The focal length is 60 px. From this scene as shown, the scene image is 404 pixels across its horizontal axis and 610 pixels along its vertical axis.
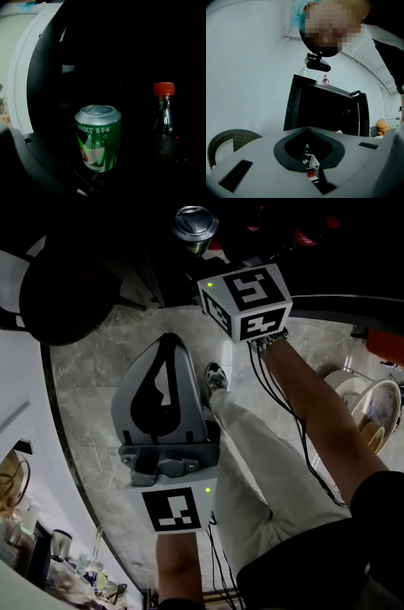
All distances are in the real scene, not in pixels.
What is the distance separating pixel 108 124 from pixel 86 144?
38mm

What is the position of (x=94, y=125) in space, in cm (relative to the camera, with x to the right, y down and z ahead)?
(-0.4, 2.6, 5.4)

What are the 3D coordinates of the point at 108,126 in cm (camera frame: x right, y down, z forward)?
(0.9, 2.7, 5.5)

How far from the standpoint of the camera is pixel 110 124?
5.7 cm

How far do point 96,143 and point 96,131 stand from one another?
1.7 cm

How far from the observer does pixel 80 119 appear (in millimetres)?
62

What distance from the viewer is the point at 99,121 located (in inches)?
2.22

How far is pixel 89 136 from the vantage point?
5.6 centimetres

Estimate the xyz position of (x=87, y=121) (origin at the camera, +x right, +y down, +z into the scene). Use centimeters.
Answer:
(-1.1, 2.3, 5.8)

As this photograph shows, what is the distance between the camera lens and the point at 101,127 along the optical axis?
0.176 feet

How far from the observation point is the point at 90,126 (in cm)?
5.5

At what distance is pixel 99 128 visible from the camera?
0.05 m

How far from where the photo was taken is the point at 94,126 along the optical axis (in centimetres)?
5.4

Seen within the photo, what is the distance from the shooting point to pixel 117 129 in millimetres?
61
